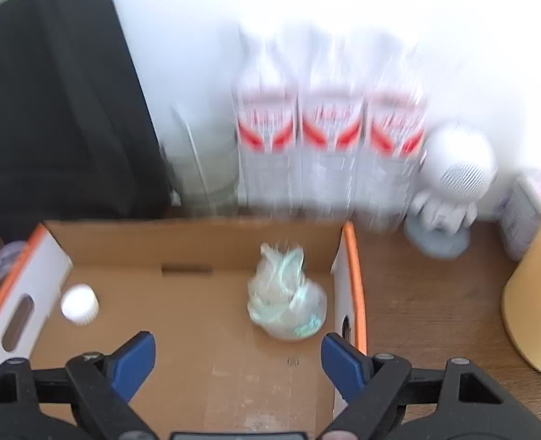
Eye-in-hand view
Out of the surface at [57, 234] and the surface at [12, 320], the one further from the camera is the surface at [57, 234].
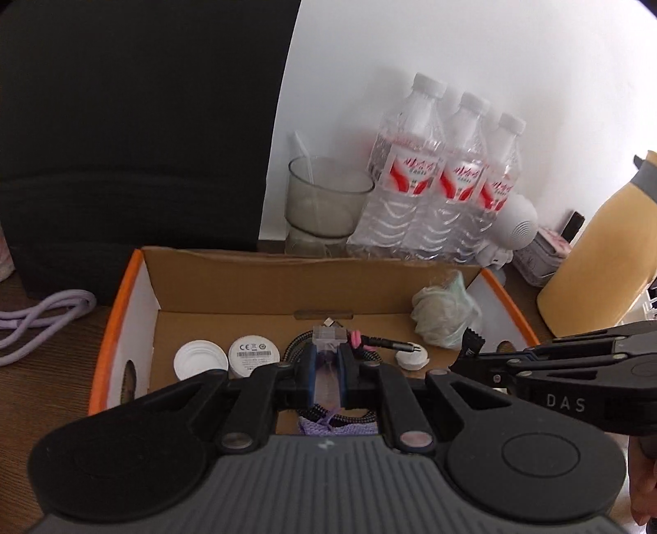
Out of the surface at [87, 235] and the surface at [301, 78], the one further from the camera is the surface at [301, 78].
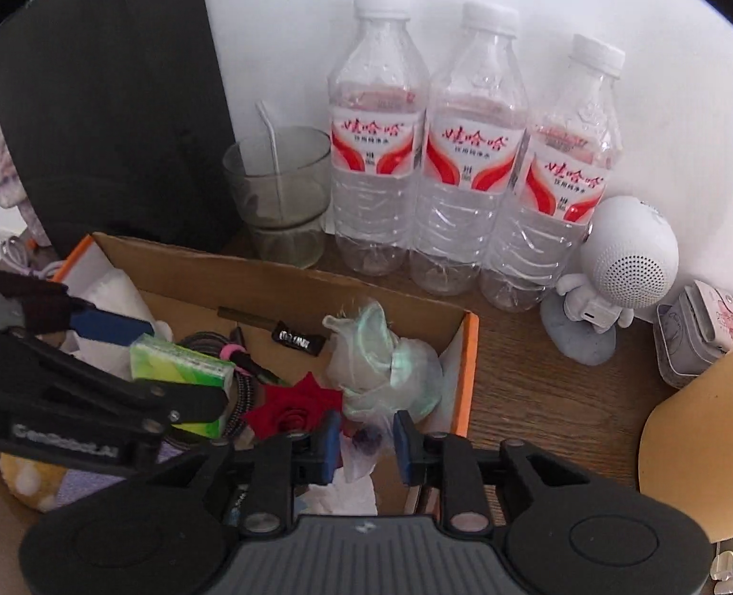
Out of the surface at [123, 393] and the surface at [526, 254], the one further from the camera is the surface at [526, 254].
